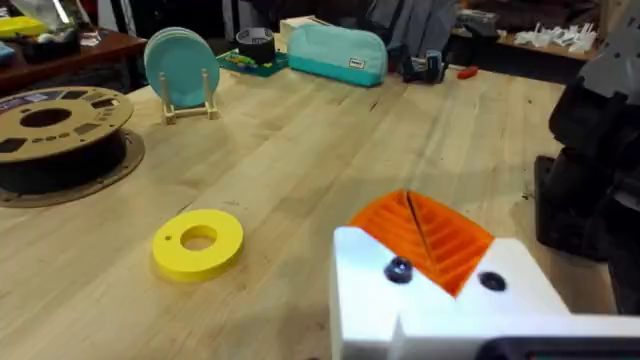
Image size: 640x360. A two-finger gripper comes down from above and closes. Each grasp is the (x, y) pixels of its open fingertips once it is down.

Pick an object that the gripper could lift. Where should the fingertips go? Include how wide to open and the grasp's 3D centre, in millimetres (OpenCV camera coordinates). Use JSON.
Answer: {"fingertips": [[201, 246], [252, 234]], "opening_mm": 53, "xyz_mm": [-95, 60, 385]}

